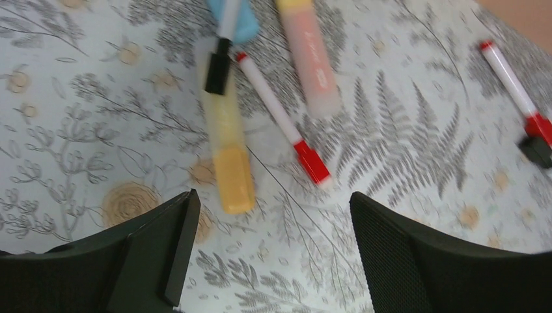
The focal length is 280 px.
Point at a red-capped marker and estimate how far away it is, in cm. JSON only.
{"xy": [309, 159], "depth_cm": 19.8}
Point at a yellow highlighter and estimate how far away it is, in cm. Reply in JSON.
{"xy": [223, 117], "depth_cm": 18.3}
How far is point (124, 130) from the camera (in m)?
0.187
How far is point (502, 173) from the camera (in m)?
0.238
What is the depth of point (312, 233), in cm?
21.3
